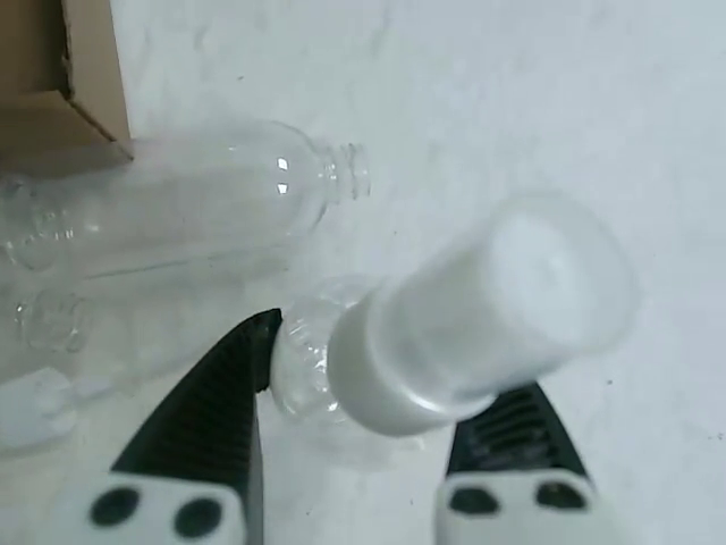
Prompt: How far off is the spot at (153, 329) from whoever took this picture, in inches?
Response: About 7.4 in

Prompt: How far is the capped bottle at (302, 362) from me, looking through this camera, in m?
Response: About 0.120 m

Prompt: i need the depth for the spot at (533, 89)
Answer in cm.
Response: About 21.6 cm

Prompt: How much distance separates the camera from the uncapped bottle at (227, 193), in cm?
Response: About 19.9 cm

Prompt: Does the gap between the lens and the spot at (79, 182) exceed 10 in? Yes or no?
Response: No

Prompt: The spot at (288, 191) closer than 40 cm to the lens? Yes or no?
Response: Yes

